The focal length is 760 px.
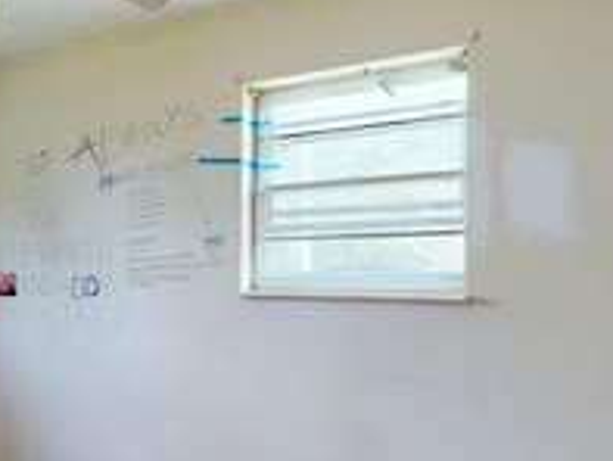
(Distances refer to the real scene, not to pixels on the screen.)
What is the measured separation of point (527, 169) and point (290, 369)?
3.56 feet

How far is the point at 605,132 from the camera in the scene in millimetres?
2660

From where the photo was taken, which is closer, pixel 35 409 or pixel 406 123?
pixel 406 123

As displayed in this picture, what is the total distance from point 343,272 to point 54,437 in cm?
168

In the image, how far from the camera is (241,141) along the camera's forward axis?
10.4ft

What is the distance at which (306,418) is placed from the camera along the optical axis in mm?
2994

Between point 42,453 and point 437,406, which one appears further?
point 42,453

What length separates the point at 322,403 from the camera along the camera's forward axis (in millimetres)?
2972

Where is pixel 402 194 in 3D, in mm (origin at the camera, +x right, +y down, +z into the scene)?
(305, -119, 2974)

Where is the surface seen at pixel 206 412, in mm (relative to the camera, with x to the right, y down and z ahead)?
(-440, 775, 3181)

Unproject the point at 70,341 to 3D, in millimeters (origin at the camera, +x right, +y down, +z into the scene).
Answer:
(-1158, 539, 3523)

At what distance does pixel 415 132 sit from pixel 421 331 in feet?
2.37

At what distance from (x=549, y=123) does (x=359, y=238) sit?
0.73 m

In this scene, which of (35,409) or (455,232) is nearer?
(455,232)

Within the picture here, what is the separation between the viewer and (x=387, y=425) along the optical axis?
287 cm

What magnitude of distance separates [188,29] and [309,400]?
5.33 feet

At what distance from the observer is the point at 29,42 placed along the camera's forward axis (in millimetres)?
3493

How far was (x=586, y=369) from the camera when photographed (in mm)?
2641

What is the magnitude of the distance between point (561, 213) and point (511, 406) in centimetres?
64

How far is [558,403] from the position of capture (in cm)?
266

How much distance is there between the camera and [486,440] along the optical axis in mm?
2737
